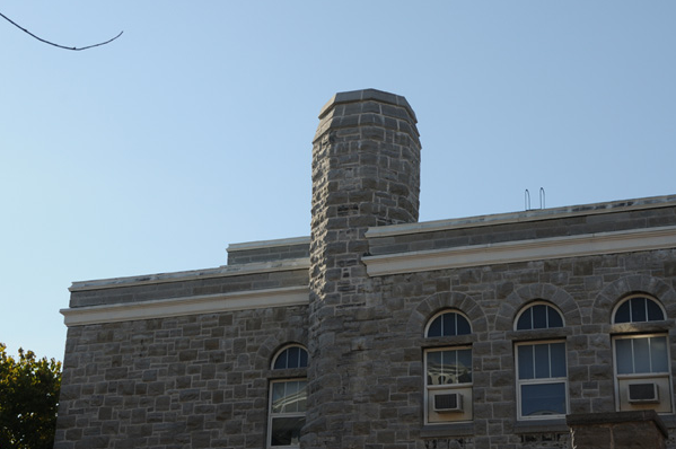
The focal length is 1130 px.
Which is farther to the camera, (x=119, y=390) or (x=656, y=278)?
(x=119, y=390)

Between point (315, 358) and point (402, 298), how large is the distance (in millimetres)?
1906

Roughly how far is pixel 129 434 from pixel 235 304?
127 inches

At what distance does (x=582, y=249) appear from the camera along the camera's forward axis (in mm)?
18618

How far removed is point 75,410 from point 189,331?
2790 mm

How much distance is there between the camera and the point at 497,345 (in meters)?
18.7

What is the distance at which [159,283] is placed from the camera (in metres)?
22.5

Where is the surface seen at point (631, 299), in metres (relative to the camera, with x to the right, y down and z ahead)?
(4.72, 1.21, 18.24)

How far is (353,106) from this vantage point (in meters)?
21.2

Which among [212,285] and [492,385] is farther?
[212,285]

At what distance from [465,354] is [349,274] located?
254 cm

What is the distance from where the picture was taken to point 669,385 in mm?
17506

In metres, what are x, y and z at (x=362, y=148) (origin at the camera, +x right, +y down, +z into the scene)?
(0.46, -1.40, 20.74)

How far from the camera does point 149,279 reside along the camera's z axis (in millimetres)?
22652

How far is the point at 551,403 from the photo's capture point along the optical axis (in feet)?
59.8

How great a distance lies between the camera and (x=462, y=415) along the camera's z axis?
18.7 m

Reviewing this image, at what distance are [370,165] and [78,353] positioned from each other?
7.16m

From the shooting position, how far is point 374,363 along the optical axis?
63.6 ft

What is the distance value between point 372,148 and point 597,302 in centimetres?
509

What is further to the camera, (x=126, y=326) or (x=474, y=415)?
(x=126, y=326)

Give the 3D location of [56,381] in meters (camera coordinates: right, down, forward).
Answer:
(-6.65, 3.72, 26.70)
